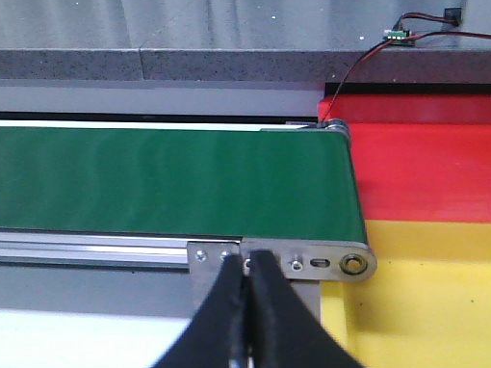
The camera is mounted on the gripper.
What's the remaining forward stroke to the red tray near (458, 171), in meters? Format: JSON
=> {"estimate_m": 0.34}
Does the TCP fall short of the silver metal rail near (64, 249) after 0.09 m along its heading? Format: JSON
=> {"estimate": true}
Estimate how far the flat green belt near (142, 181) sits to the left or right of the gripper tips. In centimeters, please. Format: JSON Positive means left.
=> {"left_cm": 8}
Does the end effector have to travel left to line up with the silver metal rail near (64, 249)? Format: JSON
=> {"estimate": true}
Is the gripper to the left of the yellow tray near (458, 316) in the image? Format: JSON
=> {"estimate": true}
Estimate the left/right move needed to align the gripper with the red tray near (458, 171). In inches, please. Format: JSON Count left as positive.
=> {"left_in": -8}
